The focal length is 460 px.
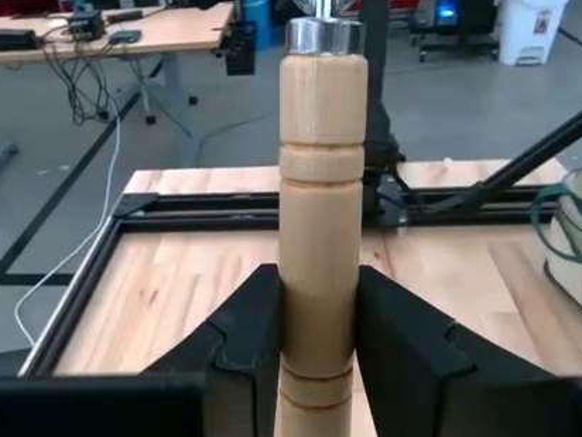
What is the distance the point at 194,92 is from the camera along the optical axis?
135.79 inches

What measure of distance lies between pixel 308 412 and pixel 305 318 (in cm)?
2.4

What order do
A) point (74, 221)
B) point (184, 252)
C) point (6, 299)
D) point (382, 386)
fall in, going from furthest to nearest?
point (74, 221)
point (6, 299)
point (184, 252)
point (382, 386)

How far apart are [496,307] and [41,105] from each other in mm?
3681

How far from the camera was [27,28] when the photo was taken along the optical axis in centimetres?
191.6

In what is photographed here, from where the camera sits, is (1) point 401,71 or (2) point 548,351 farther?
(1) point 401,71

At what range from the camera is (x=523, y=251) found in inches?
24.71

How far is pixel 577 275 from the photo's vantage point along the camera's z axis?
0.513 metres

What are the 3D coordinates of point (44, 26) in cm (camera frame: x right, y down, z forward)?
(-111.3, -86.7, 199.9)

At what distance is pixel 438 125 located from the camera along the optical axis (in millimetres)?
2868

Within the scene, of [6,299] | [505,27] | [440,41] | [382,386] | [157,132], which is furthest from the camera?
[440,41]

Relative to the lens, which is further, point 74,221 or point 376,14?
point 74,221

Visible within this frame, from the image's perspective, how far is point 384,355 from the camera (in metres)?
0.079

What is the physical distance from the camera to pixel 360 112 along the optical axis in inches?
3.62

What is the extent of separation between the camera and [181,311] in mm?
564

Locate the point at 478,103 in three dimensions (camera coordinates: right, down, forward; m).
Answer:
(1.256, -0.770, 3.090)

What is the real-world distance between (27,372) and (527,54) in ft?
12.927

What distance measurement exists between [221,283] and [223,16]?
182.4cm

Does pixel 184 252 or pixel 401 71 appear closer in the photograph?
pixel 184 252

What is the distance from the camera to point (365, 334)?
3.53 inches

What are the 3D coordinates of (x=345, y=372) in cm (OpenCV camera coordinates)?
(1.2, 3.5, 10.4)

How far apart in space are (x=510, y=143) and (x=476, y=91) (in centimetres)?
78.8

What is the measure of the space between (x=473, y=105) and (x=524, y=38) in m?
0.869
